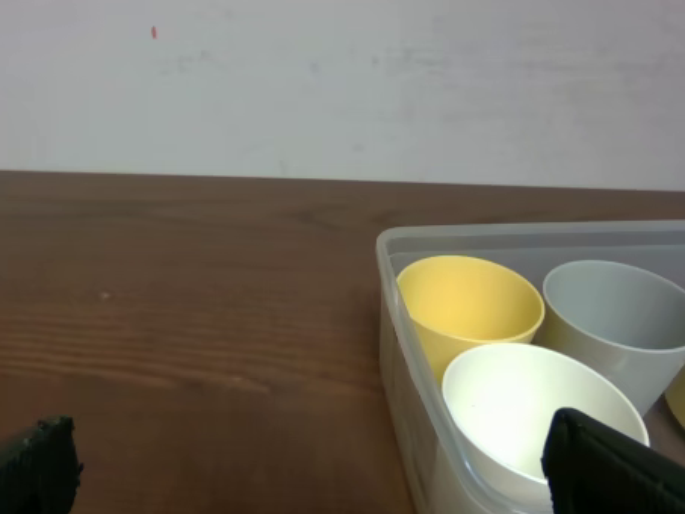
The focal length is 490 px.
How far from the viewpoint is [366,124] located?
568 mm

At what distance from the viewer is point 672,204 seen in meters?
0.591

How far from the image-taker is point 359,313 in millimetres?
388

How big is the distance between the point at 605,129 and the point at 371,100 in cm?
26.8

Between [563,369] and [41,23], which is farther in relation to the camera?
[41,23]

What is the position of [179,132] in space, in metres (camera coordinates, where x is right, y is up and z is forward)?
(-0.194, 0.148, 0.570)

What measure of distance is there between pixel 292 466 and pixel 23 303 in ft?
0.866

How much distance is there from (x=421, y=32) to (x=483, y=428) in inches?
16.74

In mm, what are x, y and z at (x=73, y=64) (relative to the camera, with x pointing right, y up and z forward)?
(-303, 217, 529)

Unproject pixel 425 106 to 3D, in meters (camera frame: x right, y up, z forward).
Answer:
(0.091, 0.168, 0.558)

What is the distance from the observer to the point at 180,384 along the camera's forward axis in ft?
1.028

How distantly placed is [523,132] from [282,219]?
0.296m

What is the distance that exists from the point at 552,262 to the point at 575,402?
0.401 ft

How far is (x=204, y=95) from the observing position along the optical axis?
1.797ft

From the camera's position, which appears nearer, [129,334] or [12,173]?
[129,334]

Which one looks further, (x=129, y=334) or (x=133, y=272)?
(x=133, y=272)

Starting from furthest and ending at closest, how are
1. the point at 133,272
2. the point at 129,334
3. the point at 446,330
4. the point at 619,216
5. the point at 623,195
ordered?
the point at 623,195
the point at 619,216
the point at 133,272
the point at 129,334
the point at 446,330

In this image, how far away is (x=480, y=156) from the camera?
592mm

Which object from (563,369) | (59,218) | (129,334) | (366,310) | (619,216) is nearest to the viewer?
(563,369)

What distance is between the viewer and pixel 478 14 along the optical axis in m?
0.511

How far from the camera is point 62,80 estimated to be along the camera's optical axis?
537mm

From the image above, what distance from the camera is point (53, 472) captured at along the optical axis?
0.082m

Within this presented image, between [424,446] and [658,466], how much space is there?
0.465 feet
